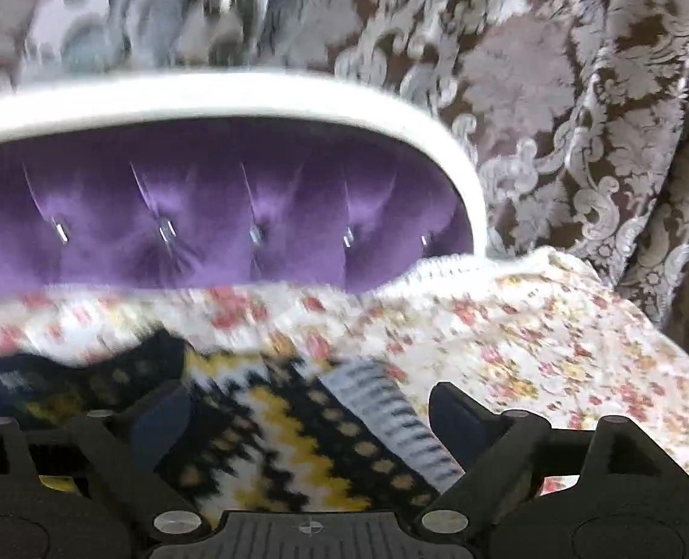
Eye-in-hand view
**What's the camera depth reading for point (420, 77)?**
approximately 463 mm

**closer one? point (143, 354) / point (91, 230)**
point (143, 354)

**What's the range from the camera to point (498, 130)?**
approximately 503 mm

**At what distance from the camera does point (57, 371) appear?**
approximately 241 mm

